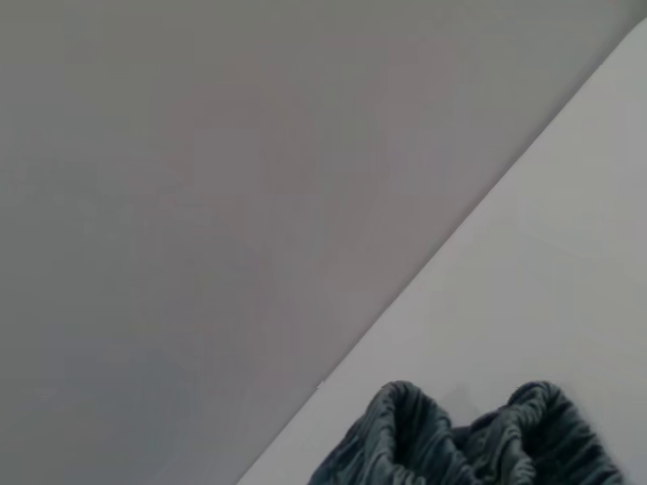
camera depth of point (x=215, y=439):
40.8 cm
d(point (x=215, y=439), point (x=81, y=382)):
9.6 cm
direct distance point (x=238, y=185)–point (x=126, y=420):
17.0 cm
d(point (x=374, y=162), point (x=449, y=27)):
8.0 cm
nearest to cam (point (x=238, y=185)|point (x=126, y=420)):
point (x=238, y=185)
